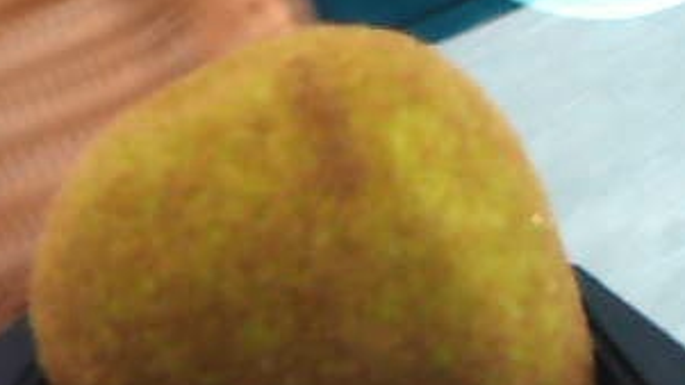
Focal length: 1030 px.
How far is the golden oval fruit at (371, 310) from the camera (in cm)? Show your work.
Physical span ≈ 5.0 cm
Opposite edges: (30, 310), (583, 310)
Span in pixels = 583 - 30 = 553 px
Distance from the camera = focal length × physical span / span in pixels = 1030 × 5.0 / 553 = 9.3 cm
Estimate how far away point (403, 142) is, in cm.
8.9
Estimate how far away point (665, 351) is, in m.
0.10
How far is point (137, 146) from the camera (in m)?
0.09
